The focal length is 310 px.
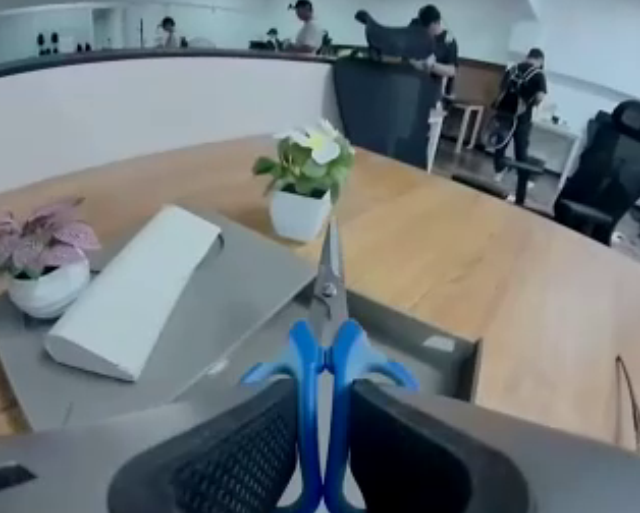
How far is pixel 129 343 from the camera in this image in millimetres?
160

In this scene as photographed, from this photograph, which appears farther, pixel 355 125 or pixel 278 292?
pixel 355 125

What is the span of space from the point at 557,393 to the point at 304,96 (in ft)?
3.010

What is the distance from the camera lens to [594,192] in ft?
3.627

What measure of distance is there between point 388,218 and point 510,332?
0.807 ft

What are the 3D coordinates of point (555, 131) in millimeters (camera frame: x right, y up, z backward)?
(3259, 1680, -3412)

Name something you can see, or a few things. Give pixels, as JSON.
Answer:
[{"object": "steel blades", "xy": [329, 265]}]

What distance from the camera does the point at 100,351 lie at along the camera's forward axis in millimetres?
147

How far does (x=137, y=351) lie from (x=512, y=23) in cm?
529.2

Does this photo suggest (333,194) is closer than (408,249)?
Yes

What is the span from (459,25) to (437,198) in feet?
15.873

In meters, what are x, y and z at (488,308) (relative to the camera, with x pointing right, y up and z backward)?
(0.188, -0.061, -0.320)

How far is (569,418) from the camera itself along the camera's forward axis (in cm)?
21.0

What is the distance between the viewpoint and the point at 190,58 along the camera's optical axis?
0.565 metres

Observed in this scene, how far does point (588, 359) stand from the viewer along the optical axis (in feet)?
0.855

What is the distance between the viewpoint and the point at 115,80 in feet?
1.556

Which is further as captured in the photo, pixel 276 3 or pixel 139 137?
pixel 276 3

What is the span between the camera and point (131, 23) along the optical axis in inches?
157.87
